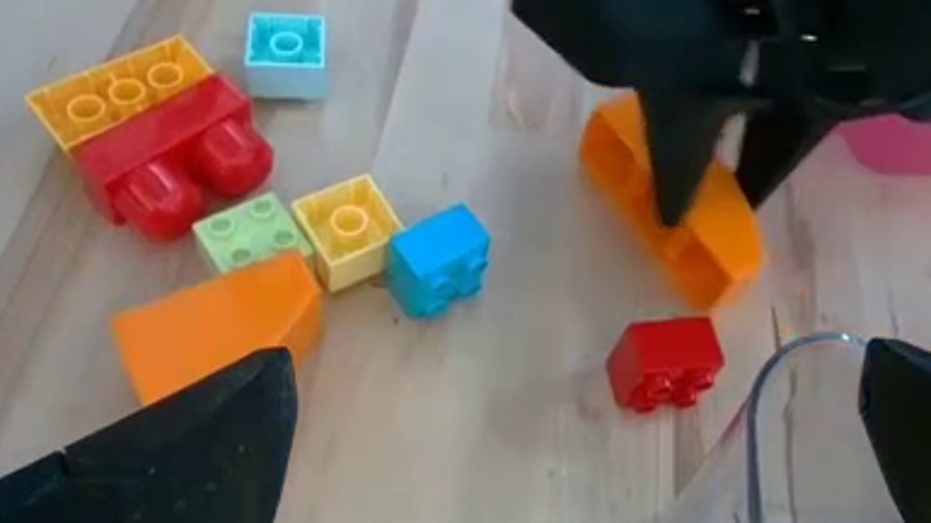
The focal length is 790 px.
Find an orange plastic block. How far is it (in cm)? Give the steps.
Location: (250, 311)
Opposite edges: (127, 367), (320, 297)
Apparent size = sqrt((320 - 127)^2 + (367 - 297)^2) = 205 px
Actual size ≈ 6.1 cm
Distance = focal length * actual size / apparent size = 790 * 6.1 / 205 = 23.5 cm
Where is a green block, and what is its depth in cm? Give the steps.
Location: (245, 233)
Opposite edges: (196, 241), (296, 223)
Apparent size = sqrt((296 - 196)^2 + (241 - 223)^2) = 102 px
Actual size ≈ 3.5 cm
Distance = focal length * actual size / apparent size = 790 * 3.5 / 102 = 27.1 cm
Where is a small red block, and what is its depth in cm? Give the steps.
Location: (663, 359)
Opposite edges: (607, 371), (722, 356)
Apparent size = sqrt((722 - 607)^2 + (371 - 356)^2) = 116 px
Actual size ≈ 4.2 cm
Distance = focal length * actual size / apparent size = 790 * 4.2 / 116 = 28.6 cm
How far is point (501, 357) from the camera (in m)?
0.295
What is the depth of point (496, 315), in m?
0.304
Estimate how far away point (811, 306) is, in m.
0.335
